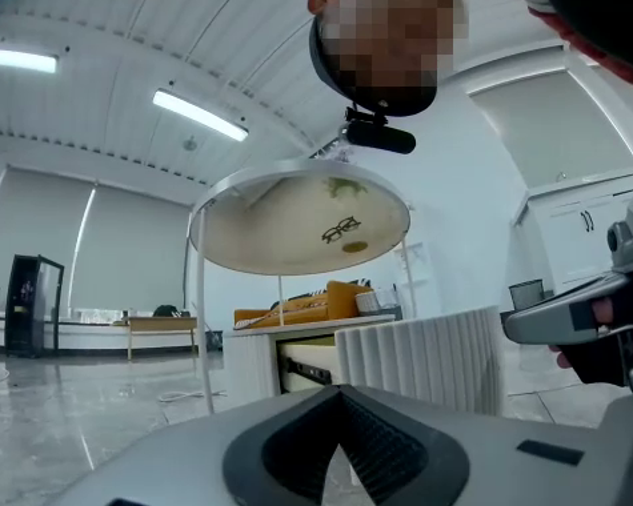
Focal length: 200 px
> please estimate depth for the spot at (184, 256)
Approx. 316.1cm.
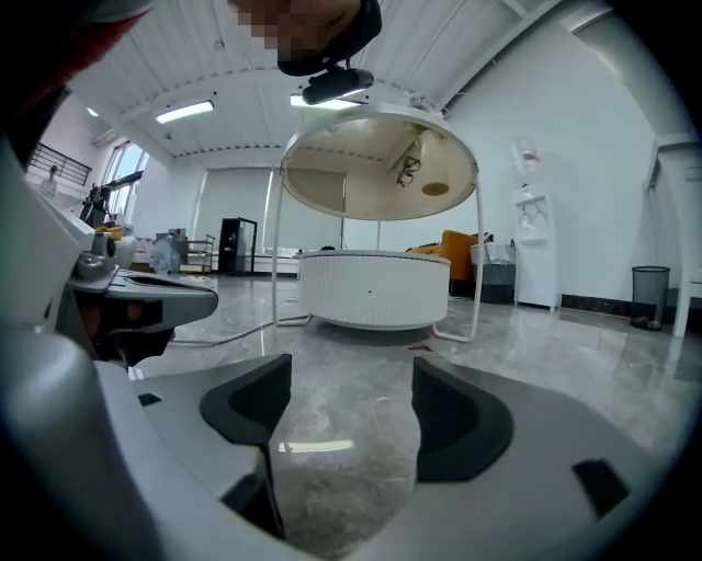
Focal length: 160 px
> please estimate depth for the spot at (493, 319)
Approx. 55.3cm.
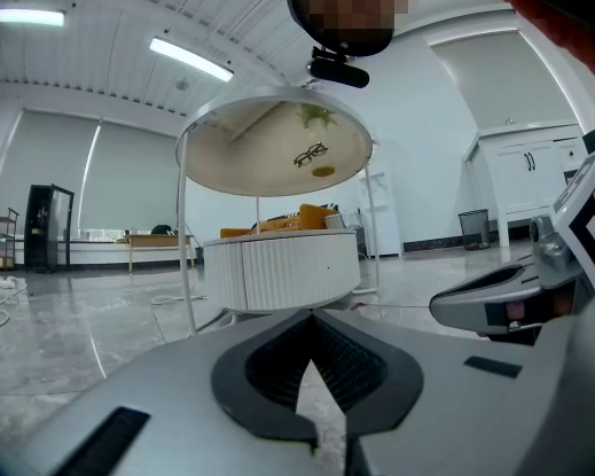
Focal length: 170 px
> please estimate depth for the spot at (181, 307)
Approx. 54.1cm.
